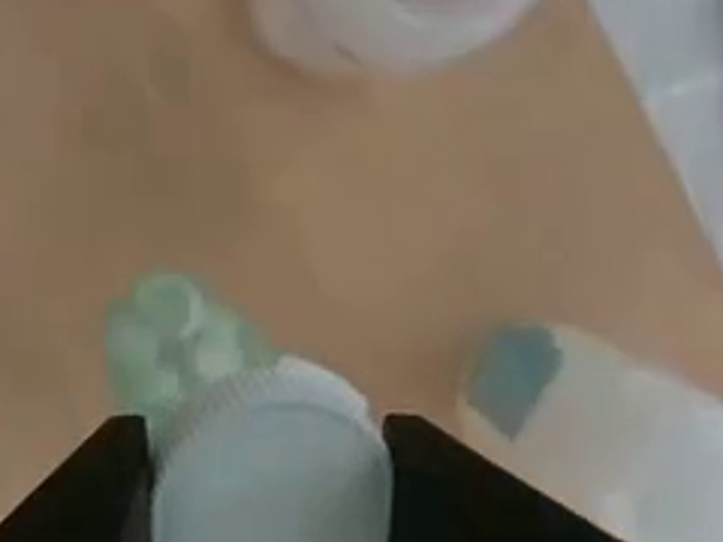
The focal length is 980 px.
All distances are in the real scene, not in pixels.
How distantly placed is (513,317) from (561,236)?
0.020 metres

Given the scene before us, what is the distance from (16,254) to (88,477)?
114 millimetres

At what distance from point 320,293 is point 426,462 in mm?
113

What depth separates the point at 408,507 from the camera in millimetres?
94

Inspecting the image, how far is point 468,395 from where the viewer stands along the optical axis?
0.213 meters

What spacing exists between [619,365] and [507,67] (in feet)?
0.214

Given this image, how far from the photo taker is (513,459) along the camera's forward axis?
18.9 centimetres

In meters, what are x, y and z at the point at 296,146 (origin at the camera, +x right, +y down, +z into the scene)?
(-0.014, -0.025, 0.199)

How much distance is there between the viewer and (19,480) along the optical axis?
0.636ft

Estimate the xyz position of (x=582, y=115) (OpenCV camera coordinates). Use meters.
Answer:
(0.044, -0.032, 0.214)

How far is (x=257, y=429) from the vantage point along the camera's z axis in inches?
3.70

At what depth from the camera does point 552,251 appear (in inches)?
8.56

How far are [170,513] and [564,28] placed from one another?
0.150 meters

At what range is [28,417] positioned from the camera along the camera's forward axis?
0.632ft

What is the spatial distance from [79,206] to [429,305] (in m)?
0.076

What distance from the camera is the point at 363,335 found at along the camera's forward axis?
8.23 inches

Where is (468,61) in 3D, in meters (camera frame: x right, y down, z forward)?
(0.020, -0.042, 0.206)

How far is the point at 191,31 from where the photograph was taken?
0.190 meters
